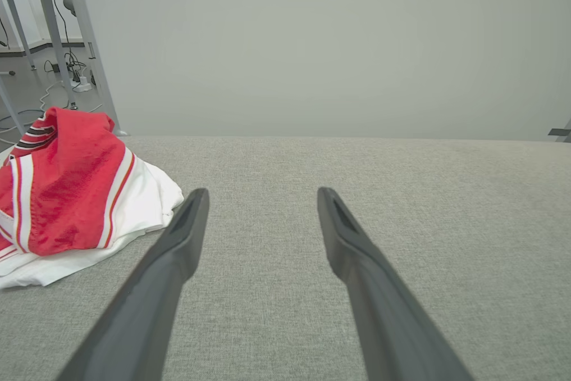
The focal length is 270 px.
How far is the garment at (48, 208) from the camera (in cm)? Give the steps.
Actual size ~ 12.4 cm
Opposite edges: (4, 164), (101, 260)
Apparent size = sqrt((101 - 4)**2 + (260 - 164)**2) = 136 px
Depth = focal length * actual size / apparent size = 270 * 12.4 / 136 = 24.6 cm
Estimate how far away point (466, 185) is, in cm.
32.9
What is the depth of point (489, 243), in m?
0.254
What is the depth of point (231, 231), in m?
0.265
